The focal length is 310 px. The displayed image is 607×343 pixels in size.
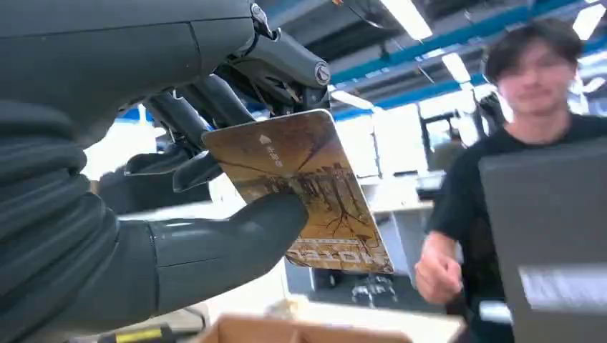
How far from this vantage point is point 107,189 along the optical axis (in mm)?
661

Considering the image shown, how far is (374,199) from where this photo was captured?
8.751 ft

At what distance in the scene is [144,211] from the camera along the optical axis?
618 millimetres
